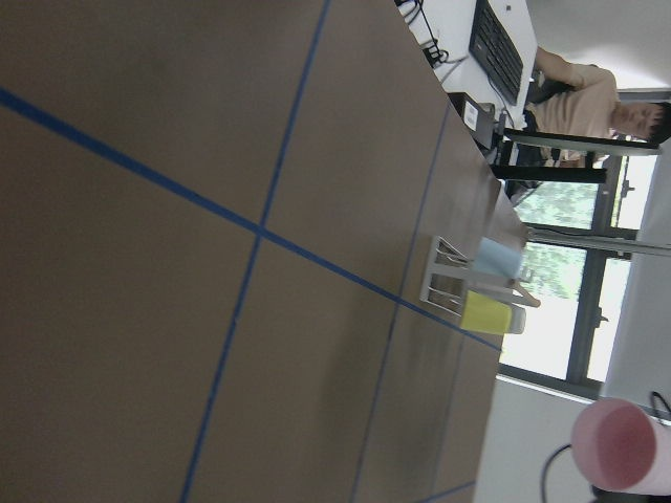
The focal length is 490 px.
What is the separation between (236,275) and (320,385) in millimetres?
254

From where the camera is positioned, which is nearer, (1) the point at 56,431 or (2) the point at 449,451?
(1) the point at 56,431

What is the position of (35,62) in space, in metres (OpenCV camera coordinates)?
(-0.214, -0.137, 0.345)

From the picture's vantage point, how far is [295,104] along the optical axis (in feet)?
1.897

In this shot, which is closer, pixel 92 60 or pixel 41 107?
pixel 41 107

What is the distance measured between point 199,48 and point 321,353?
1.408ft

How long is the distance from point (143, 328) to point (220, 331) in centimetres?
9.9

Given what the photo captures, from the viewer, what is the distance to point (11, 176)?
1.129 feet

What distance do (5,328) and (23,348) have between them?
0.070 feet

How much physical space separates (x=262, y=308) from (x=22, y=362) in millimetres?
263

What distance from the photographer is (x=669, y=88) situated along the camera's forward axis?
8.940 ft

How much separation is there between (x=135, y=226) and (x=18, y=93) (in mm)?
135

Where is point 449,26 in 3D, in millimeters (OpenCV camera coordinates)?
(265, -535, 1143)

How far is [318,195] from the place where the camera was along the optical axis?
0.644 metres

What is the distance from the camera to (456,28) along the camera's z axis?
1178mm

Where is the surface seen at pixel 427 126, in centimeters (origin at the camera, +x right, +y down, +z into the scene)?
(16.5, -23.2, 88.2)

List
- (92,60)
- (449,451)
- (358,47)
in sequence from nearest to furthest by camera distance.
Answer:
(92,60) < (358,47) < (449,451)

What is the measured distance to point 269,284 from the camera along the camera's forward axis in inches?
23.16

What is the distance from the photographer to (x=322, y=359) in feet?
2.318

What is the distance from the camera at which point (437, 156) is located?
940mm

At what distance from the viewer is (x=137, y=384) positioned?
0.456 m

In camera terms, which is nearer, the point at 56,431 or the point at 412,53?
the point at 56,431

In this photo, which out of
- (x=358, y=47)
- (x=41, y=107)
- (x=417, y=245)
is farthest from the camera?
(x=417, y=245)
